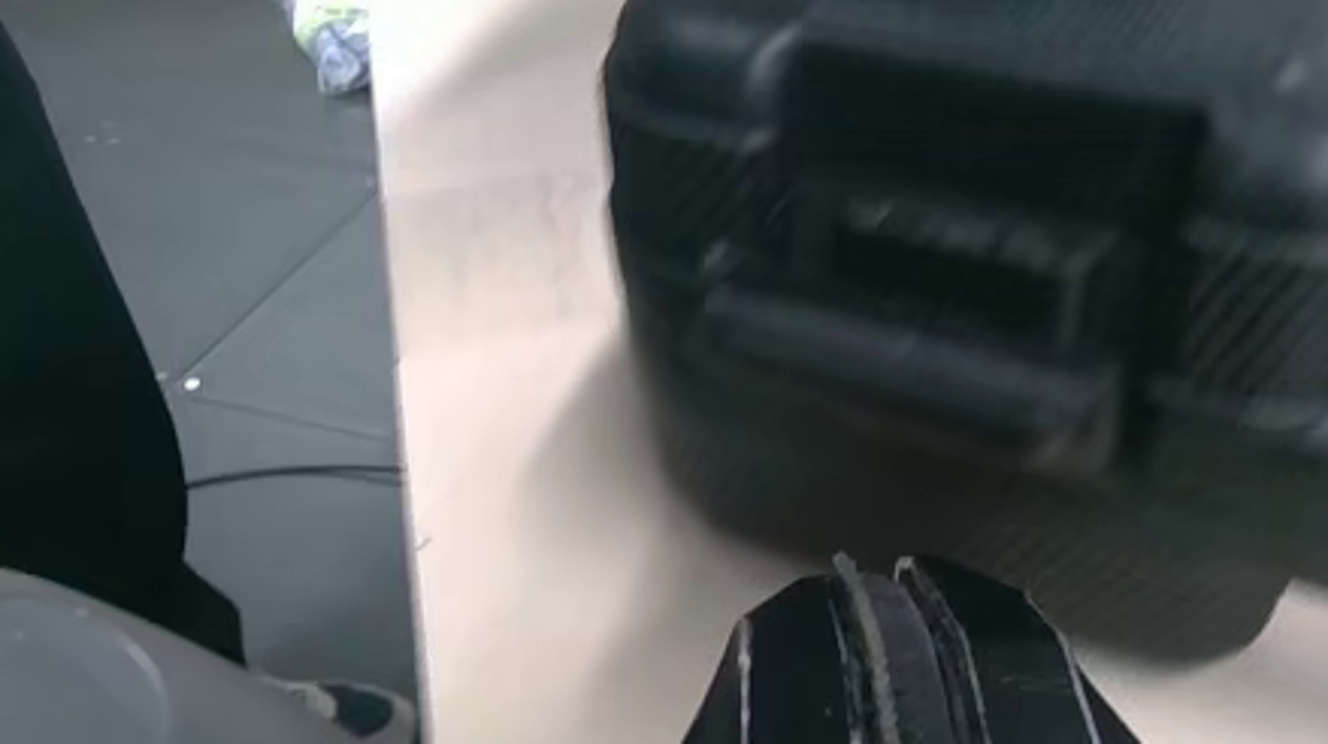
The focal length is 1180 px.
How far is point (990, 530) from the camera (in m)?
0.107
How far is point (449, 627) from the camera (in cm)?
12.7
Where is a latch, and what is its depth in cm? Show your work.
Pixel: (939, 313)
Opposite edges: (894, 428), (992, 72)
Size in the image = sqrt((992 - 894)**2 + (428 - 72)**2) = 369 px
True size ~ 3.0 cm
Depth = focal length * true size / size in the image = 1180 * 3.0 / 369 = 9.6 cm
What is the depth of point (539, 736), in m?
0.116
